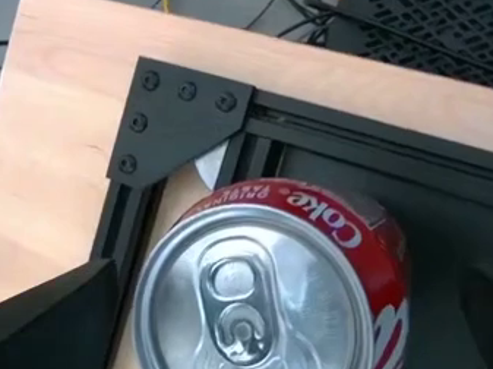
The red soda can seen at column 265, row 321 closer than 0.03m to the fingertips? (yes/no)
yes
